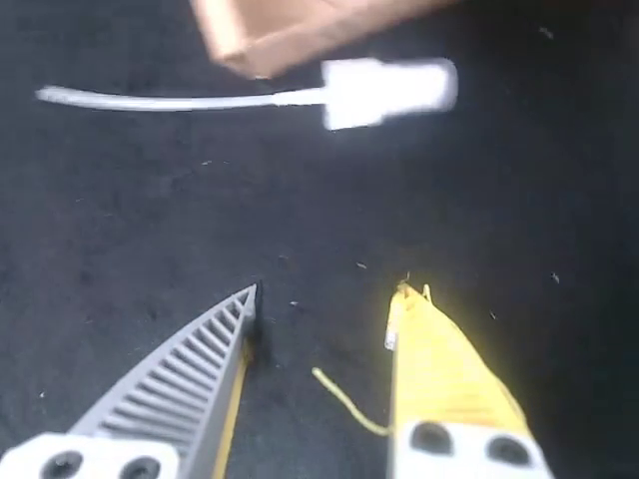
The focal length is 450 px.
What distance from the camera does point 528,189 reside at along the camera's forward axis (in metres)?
0.177

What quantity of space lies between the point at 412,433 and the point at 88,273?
169mm

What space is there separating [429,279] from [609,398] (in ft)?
0.302

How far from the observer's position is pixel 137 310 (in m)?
0.203

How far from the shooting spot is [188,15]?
0.576ft

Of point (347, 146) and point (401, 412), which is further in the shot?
point (347, 146)

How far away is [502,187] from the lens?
0.177 m

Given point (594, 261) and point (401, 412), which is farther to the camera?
point (594, 261)

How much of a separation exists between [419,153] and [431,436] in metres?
0.122

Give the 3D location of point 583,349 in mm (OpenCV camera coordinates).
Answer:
(113, 48, 188)

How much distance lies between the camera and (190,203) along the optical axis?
190 mm

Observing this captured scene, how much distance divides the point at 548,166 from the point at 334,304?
10.0 cm

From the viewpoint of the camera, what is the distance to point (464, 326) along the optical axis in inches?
7.50

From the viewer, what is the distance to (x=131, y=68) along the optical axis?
18.2 centimetres

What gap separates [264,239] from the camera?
191 millimetres

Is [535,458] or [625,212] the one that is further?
[625,212]

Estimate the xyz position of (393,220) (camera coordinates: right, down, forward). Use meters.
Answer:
(0.035, -0.005, 0.184)

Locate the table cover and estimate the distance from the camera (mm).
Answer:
(519,180), 176 mm
